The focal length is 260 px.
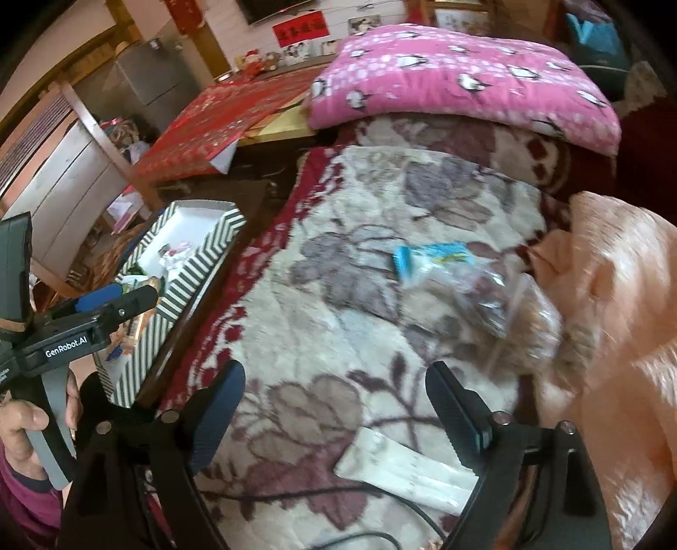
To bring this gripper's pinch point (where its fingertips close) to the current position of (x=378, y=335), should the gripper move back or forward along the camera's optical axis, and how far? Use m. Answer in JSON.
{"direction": "forward", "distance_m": 0.098}

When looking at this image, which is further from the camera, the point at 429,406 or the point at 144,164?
the point at 144,164

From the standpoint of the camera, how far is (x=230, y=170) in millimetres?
747

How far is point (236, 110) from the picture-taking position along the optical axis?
791 millimetres

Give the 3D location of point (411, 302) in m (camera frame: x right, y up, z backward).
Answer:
(0.068, -0.009, -0.223)

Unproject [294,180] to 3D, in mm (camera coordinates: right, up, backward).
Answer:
(-112, 311, -669)

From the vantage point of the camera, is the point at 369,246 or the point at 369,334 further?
the point at 369,246

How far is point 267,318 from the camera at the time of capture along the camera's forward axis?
10.72 inches

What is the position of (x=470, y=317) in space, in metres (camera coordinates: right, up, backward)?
(0.113, -0.021, -0.194)

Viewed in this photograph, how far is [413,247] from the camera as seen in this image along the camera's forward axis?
0.796 ft

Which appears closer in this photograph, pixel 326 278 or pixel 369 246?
pixel 326 278

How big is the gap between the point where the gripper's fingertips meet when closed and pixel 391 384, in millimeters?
98

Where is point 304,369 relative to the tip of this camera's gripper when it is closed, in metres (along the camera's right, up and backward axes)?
(-0.029, -0.034, -0.101)

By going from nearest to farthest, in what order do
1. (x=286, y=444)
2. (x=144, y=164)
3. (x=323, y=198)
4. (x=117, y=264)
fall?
(x=286, y=444) < (x=323, y=198) < (x=117, y=264) < (x=144, y=164)

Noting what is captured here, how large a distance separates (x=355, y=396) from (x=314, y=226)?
0.212 meters

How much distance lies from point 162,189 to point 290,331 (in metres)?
1.358

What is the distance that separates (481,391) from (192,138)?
1.163 m

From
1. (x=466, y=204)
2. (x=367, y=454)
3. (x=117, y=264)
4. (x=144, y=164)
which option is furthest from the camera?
(x=144, y=164)

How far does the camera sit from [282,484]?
17.9 centimetres

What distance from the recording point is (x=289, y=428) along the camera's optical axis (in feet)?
0.668

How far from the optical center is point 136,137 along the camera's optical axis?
159.1 centimetres

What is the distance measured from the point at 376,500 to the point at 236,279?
0.300 meters

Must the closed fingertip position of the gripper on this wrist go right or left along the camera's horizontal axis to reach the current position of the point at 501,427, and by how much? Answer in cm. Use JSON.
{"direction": "right", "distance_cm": 5.2}

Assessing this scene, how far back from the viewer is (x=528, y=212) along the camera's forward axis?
0.864ft

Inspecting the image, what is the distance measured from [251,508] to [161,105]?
3049 millimetres

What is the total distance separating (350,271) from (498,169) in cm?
28.1

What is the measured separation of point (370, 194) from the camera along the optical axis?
12.58 inches
